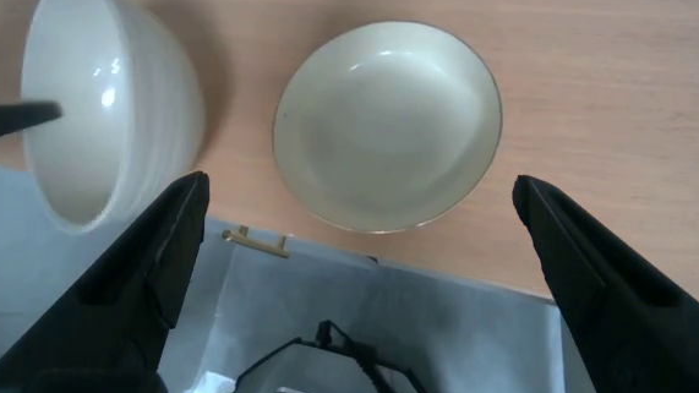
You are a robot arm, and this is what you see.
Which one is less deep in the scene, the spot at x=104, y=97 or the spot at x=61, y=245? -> spot at x=104, y=97
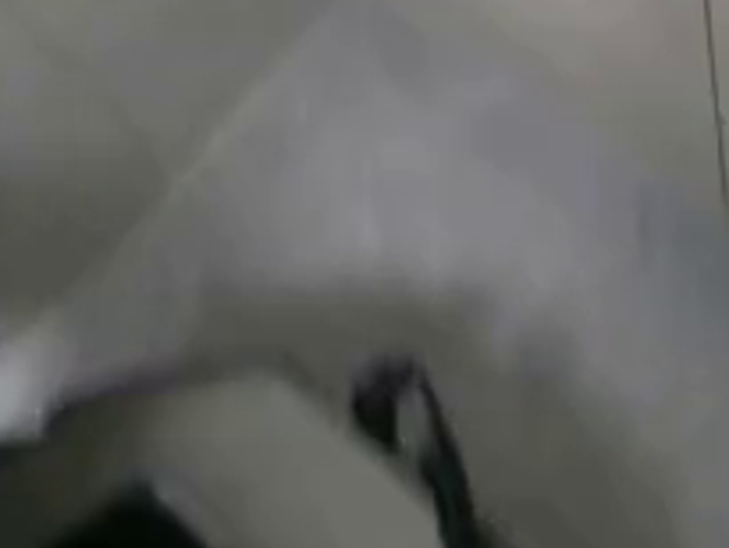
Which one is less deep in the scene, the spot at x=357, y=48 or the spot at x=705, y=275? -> spot at x=705, y=275
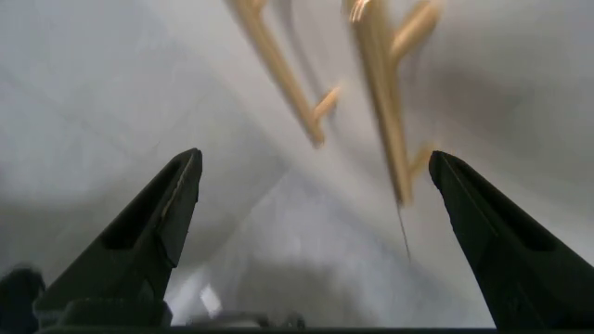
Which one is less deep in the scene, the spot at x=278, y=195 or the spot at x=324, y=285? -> spot at x=324, y=285
